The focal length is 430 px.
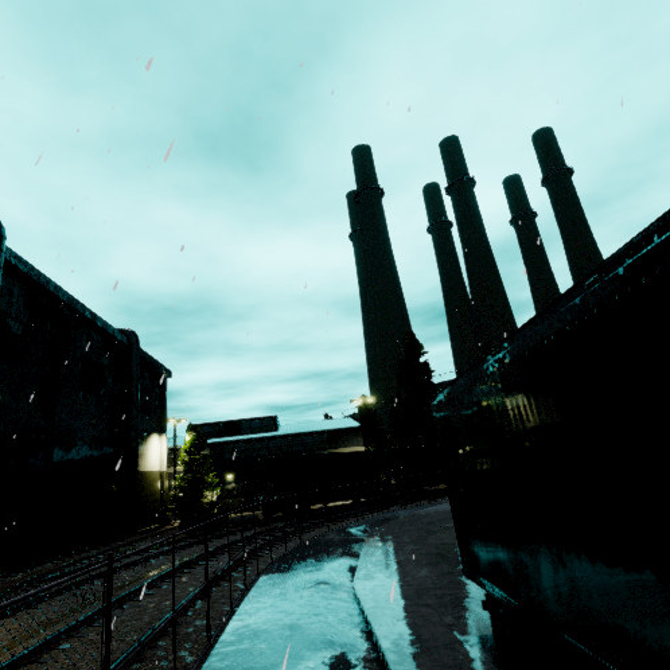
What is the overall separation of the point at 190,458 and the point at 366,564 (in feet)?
111

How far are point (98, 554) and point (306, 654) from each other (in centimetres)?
1846

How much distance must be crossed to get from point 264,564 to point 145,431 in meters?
29.9

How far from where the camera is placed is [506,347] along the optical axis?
4643mm

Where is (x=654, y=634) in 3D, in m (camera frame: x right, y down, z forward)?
(2.06, 1.95, 2.89)

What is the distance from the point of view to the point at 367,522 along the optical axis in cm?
2455

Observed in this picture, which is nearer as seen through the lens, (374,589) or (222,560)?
(374,589)

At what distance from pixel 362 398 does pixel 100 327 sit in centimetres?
2504

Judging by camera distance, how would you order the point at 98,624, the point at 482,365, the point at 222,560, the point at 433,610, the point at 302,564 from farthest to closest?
the point at 222,560
the point at 302,564
the point at 98,624
the point at 433,610
the point at 482,365

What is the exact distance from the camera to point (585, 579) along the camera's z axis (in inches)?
142

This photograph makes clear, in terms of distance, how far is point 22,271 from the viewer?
22.4 m

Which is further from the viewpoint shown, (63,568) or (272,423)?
(272,423)

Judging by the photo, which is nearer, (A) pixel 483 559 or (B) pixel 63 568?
(A) pixel 483 559

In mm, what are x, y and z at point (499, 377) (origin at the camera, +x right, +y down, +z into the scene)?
(1777, 482, 4802)

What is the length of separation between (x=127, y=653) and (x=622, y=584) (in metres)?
7.23

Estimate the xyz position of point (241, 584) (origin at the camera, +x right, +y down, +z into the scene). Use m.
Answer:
(-2.67, 7.13, 11.94)

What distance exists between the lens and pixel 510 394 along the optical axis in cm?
459

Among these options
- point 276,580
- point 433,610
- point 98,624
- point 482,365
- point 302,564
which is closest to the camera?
point 482,365

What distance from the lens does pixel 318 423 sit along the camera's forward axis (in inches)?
2251

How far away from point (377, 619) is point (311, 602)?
8.64 ft

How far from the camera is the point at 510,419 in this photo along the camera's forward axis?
4.65 metres

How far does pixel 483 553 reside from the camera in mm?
5957

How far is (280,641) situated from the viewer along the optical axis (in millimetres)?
7667
